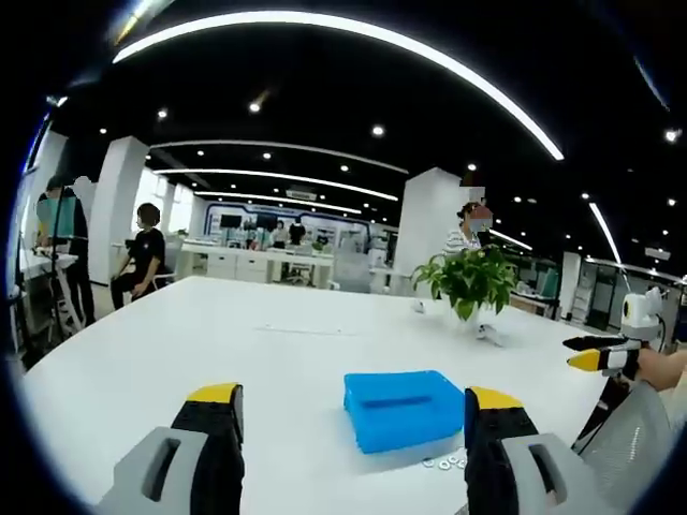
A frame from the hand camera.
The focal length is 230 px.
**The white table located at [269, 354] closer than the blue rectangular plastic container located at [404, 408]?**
No.

